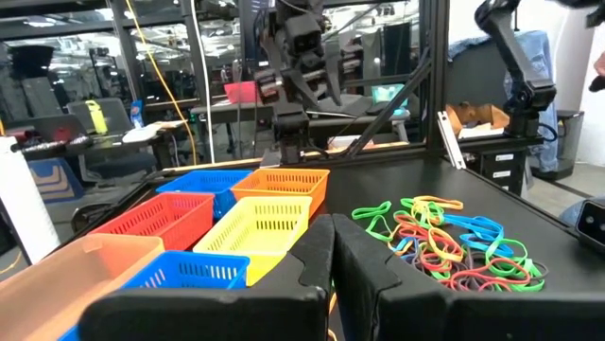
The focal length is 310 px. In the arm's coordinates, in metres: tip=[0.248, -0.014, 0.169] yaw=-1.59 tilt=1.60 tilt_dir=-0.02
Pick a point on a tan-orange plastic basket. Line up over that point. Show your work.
Tan-orange plastic basket: at (49, 293)
Where the gripper would land: below the picture
Error right in the picture ≈ -0.320 m
Error up in the picture ≈ 0.186 m
Picture right, in the arm's axes = (cos(yaw), sin(yaw)) = (cos(-1.59), sin(-1.59)) = (-0.019, -1.000)
Picture up, in the arm's axes = (-sin(yaw), cos(yaw)) = (1.000, -0.019)
Move = error right × picture right + error up × picture up = -0.320 × (-0.019, -1.000) + 0.186 × (1.000, -0.019) = (0.192, 0.316) m
Target = tip + move = (0.248, -0.014) + (0.192, 0.316) = (0.440, 0.302) m
Distance to move = √(0.192² + 0.316²) = 0.370 m
Lined up before the move (within 0.02 m)? 0.370 ≥ 0.02, so no
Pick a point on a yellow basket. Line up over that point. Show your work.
Yellow basket: at (263, 225)
Where the gripper would land: below the picture
Error right in the picture ≈ -0.095 m
Error up in the picture ≈ 0.333 m
Picture right, in the arm's axes = (cos(yaw), sin(yaw)) = (cos(-1.59), sin(-1.59)) = (-0.019, -1.000)
Picture up, in the arm's axes = (-sin(yaw), cos(yaw)) = (1.000, -0.019)
Move = error right × picture right + error up × picture up = -0.095 × (-0.019, -1.000) + 0.333 × (1.000, -0.019) = (0.335, 0.089) m
Target = tip + move = (0.248, -0.014) + (0.335, 0.089) = (0.583, 0.075) m
Distance to move = √(0.335² + 0.089²) = 0.347 m
Lined up before the move (within 0.02 m)? 0.347 ≥ 0.02, so no
